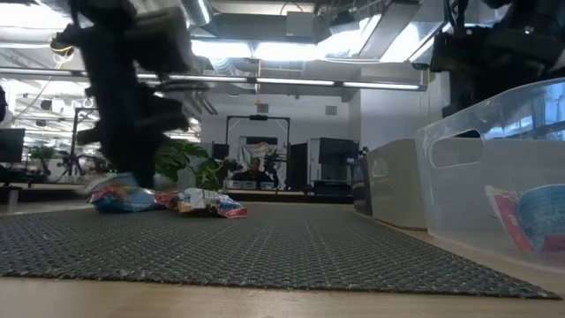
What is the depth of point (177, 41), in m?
0.336
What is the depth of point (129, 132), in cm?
37.9
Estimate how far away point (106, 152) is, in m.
0.374
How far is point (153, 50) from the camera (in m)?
0.340
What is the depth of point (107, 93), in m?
0.348
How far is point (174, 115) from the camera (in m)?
0.337
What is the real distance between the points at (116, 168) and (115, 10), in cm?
19.4
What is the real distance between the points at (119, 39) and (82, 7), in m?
0.052
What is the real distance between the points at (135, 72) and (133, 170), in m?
0.126
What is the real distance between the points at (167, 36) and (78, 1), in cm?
11.8
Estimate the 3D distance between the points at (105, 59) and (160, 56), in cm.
6.4
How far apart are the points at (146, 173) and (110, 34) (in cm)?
17.5
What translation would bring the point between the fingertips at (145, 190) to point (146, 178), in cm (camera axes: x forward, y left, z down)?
-1.3, -0.8, -1.7
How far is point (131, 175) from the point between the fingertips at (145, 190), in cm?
2.7
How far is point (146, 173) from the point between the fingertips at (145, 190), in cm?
3.0
